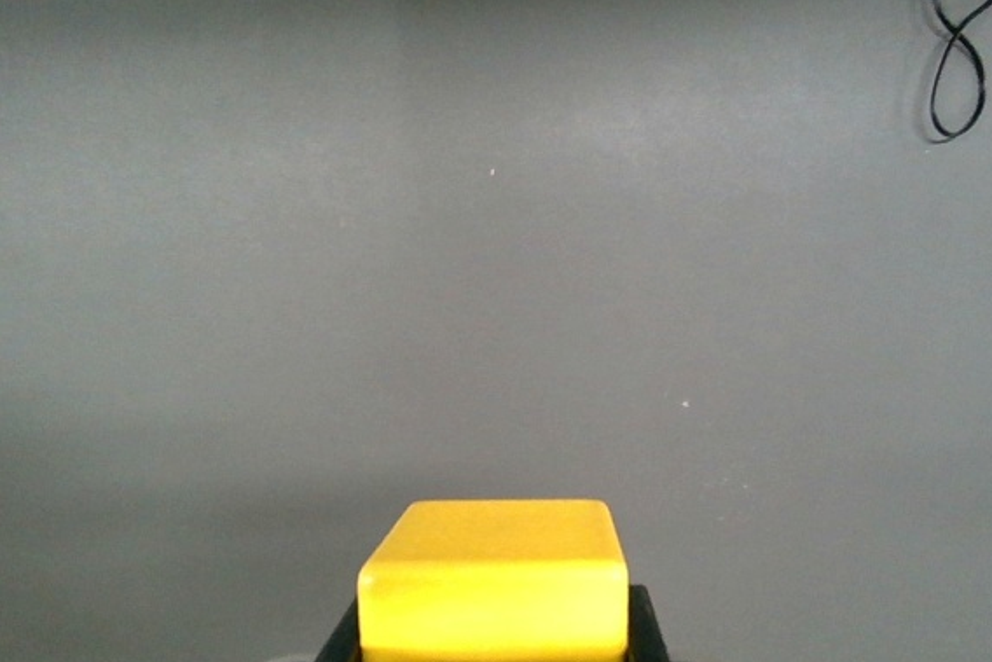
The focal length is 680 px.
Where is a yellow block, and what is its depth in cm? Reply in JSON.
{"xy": [491, 601], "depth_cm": 12.0}
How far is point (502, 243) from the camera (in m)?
0.521
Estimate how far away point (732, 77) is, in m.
0.496
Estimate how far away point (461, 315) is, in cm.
53.2
